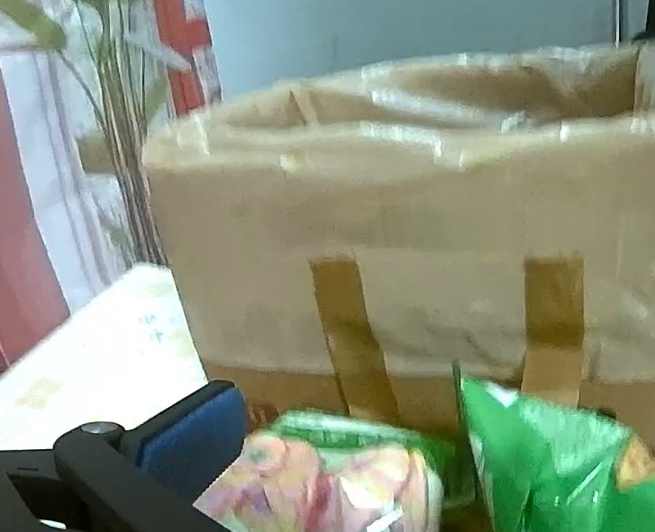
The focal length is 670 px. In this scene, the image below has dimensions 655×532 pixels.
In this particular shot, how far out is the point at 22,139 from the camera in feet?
2.25

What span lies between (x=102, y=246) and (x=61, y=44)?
9.79 inches

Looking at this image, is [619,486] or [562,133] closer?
[619,486]

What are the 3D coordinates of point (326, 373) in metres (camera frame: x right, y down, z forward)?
(-0.001, 0.061, 0.380)

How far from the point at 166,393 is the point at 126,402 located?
37mm

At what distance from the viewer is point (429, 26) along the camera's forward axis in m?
1.38

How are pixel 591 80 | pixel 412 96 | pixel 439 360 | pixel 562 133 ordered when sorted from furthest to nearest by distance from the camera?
1. pixel 412 96
2. pixel 591 80
3. pixel 439 360
4. pixel 562 133

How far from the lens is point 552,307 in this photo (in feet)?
0.99

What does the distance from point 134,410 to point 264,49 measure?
0.89 meters

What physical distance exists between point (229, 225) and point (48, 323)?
0.48 metres

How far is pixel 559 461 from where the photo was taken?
0.22 m

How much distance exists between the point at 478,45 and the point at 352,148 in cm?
125.8

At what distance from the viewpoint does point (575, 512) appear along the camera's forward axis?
0.20m

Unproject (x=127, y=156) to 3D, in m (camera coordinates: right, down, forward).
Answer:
(-0.262, -0.136, 0.834)

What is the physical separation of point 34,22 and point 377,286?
573 millimetres

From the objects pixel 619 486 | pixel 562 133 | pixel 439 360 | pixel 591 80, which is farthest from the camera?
pixel 591 80

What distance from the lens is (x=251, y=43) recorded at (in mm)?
1234

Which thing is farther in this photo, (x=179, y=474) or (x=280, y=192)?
(x=280, y=192)

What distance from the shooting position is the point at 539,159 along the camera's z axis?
268mm

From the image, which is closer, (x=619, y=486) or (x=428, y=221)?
(x=619, y=486)

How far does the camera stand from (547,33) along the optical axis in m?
1.49

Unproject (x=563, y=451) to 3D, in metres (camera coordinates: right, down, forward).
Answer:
(0.081, 0.067, 0.220)

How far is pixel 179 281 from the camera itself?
397 mm
